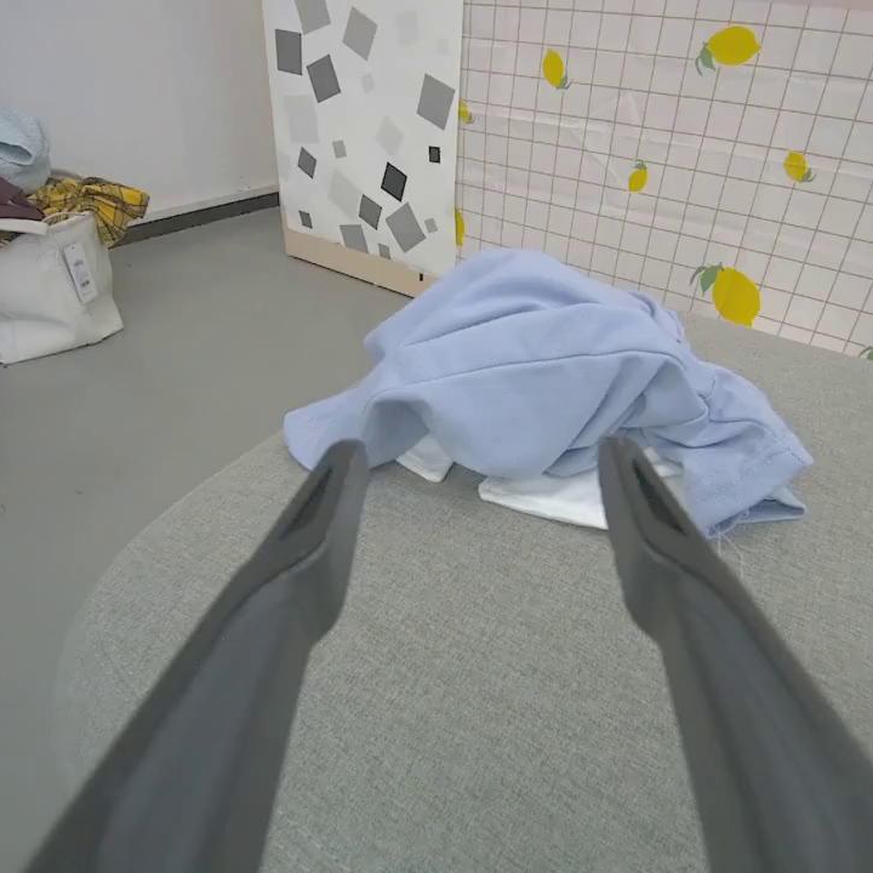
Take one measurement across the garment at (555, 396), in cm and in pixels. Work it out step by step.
Real size ≈ 10.8 cm
Edges: (542, 478), (577, 270)
Apparent size = √((577 − 542)² + (478 − 270)²) = 211 px
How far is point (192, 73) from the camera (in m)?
1.564
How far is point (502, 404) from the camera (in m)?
0.274
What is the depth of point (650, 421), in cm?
28.1
